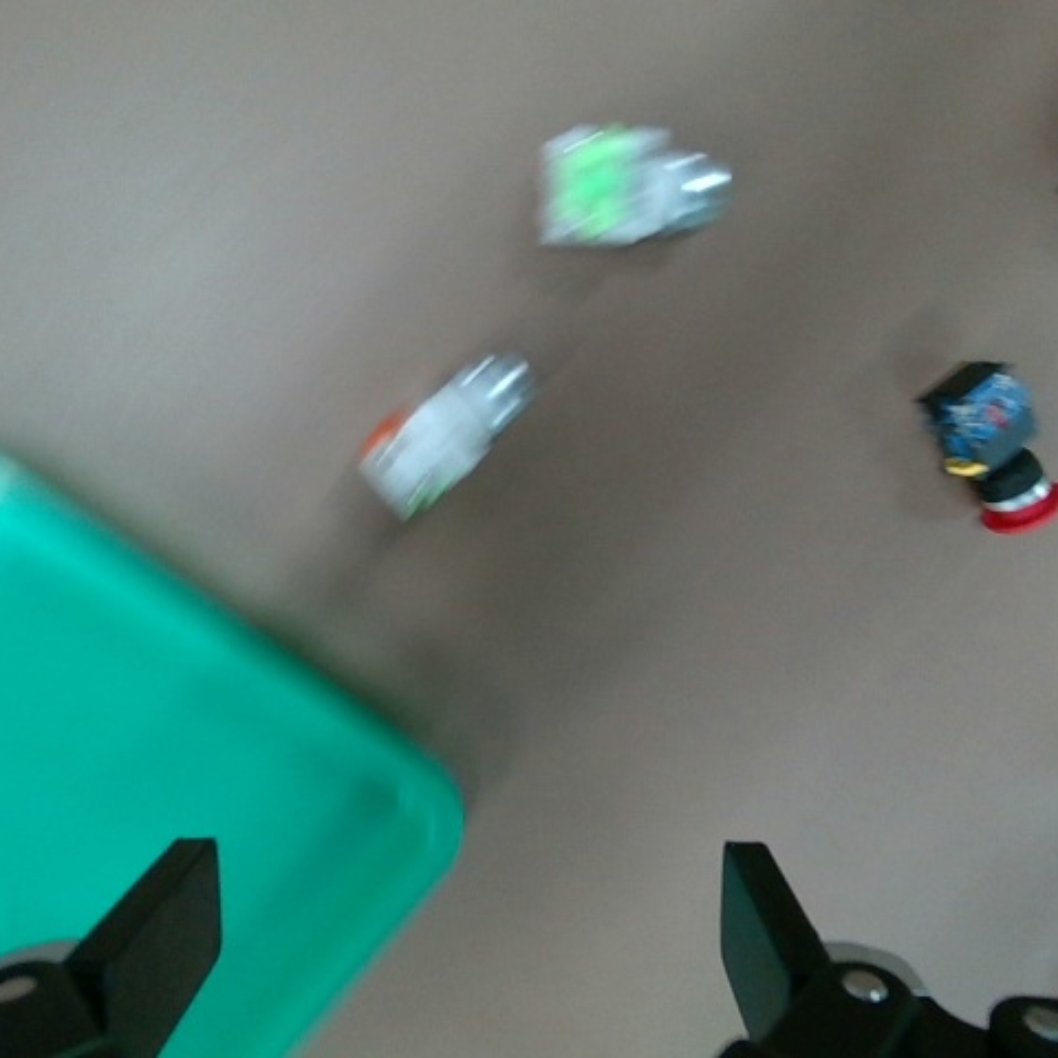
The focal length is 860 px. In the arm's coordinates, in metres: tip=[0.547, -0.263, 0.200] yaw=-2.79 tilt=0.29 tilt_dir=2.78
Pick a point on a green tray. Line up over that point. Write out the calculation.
Green tray: pixel (38, 710)
Going straight down, the gripper lands at: (391, 558)
Offset right in the picture ≈ -0.141 m
Offset up in the picture ≈ -0.047 m
Picture right, in the arm's axes = (cos(yaw), sin(yaw)) = (cos(-2.79), sin(-2.79)) = (-0.939, -0.344)
Picture up, in the arm's axes = (-sin(yaw), cos(yaw)) = (0.344, -0.939)
Move = offset right · picture right + offset up · picture up = -0.141 · (-0.939, -0.344) + (-0.047) · (0.344, -0.939) = (0.116, 0.093) m
New position = tip + move = (0.547, -0.263) + (0.116, 0.093) = (0.663, -0.170) m
Distance to move = √(0.116² + 0.093²) = 0.149 m
Lined up before the move (within 0.02 m)? 0.149 ≥ 0.02, so no
